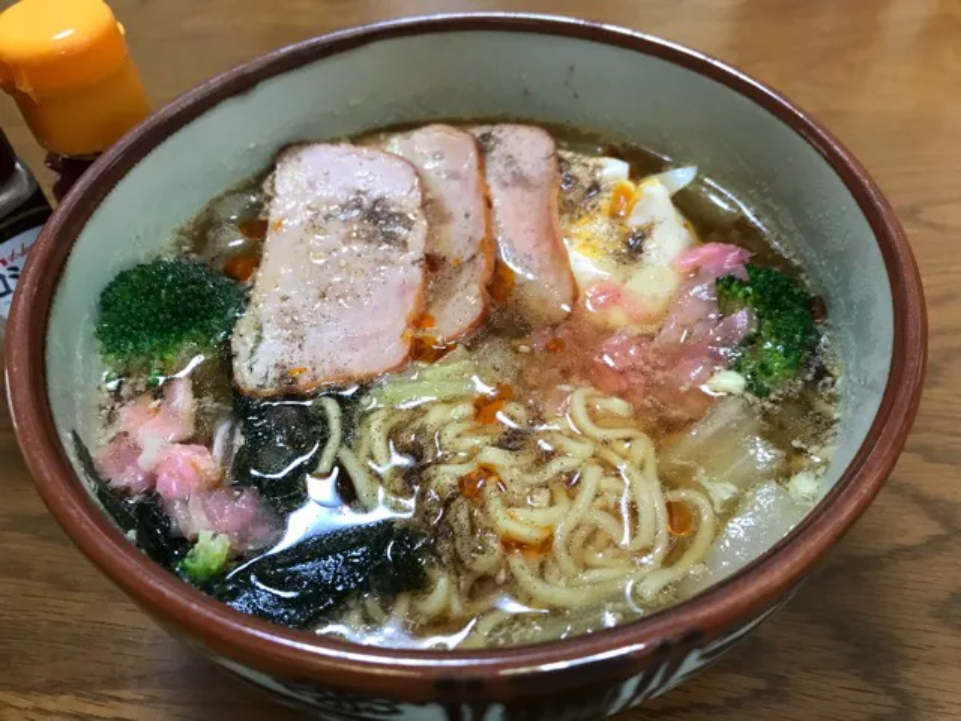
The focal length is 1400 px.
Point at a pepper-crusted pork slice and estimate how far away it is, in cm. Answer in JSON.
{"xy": [334, 272], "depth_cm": 31.3}
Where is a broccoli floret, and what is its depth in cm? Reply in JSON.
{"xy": [165, 314], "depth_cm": 30.3}
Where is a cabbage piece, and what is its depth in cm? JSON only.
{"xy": [748, 533], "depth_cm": 27.2}
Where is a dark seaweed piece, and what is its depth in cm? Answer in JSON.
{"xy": [326, 573], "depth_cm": 26.8}
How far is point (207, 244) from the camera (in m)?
0.327
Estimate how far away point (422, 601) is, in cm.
26.6
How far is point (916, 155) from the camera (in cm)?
37.1
